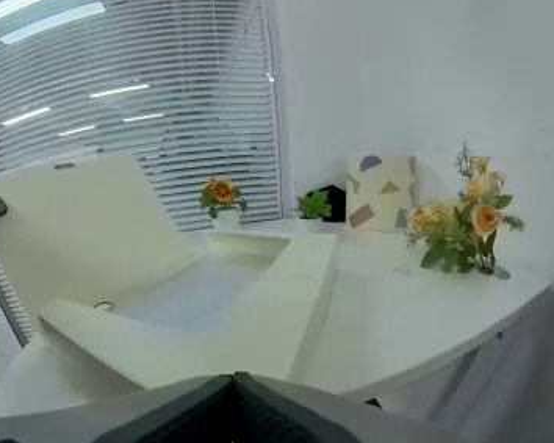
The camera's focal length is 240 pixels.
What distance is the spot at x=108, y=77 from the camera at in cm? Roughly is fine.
Around 53 cm
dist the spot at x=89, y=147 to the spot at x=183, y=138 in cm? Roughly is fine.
Around 28 cm
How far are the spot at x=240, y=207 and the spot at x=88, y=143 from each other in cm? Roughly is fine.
Around 48 cm
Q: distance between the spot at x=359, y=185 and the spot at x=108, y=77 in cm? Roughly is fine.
Around 74 cm
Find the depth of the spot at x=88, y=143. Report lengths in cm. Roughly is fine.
Around 54 cm
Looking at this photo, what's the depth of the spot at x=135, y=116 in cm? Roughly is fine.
Around 58 cm
